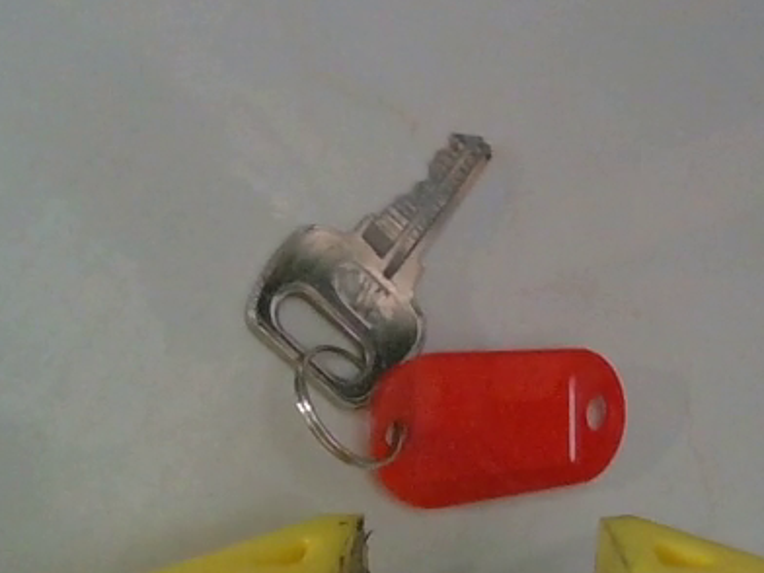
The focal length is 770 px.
Query: To line the red tag near column 501, row 423 up vertically with the key near column 359, row 277 in the picture, must the red tag near column 501, row 423 slide to the left?
Result: yes
Query: If the key near column 359, row 277 had been mistakenly moved to exactly where the red tag near column 501, row 423 is, which way would it need to go back in the image, right or left?
Result: left
